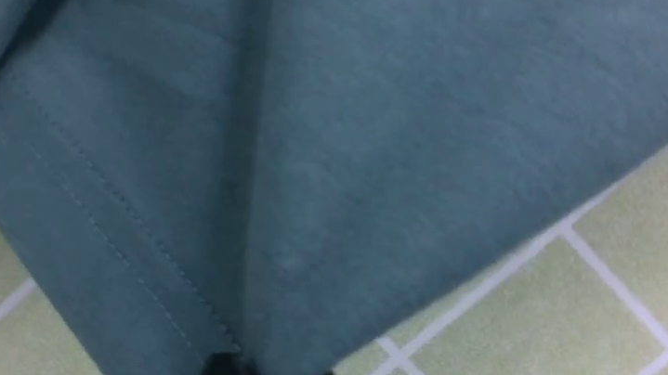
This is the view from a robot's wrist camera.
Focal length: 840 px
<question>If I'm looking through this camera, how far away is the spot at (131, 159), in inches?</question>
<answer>6 in</answer>
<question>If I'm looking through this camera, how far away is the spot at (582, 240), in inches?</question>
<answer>8 in</answer>
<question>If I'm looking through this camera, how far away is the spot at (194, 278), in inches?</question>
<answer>6 in</answer>
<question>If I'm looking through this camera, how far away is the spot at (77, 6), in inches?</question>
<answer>6 in</answer>
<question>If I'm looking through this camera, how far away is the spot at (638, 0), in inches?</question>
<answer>6 in</answer>
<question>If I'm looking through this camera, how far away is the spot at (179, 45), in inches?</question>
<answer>6 in</answer>
